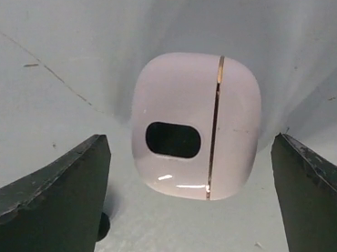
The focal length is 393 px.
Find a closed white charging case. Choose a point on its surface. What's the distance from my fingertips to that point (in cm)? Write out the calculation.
Where the fingertips would meet: pixel (190, 142), depth ≈ 14.9 cm
Closed white charging case: pixel (196, 125), depth ≈ 12.7 cm
Forward = object depth − fingertip depth = 12.7 − 14.9 = -2.2 cm
Right of the fingertips ≈ 0.2 cm
Down from the fingertips ≈ -0.8 cm
Total distance = √(forward² + right² + down²) = √((-2.2)² + 0.2² + (-0.8)²) = 2.3 cm
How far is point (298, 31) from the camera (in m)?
0.137
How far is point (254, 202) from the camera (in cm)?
16.2
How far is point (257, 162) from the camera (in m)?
0.156
